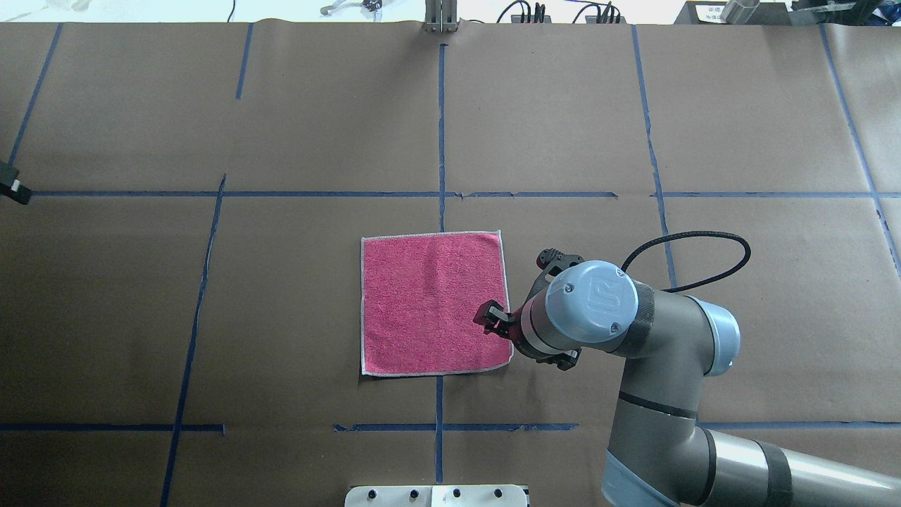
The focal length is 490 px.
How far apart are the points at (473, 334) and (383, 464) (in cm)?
23.9
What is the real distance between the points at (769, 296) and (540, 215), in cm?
40.6
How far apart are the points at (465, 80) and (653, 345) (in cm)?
68.9
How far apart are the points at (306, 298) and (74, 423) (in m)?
0.39
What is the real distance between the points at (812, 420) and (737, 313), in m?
0.19
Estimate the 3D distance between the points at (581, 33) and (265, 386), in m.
0.92
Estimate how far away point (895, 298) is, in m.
0.83
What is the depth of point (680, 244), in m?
0.86
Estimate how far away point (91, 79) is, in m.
0.98
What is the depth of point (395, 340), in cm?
79.9
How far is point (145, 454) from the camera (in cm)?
73.6
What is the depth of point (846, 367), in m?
0.79
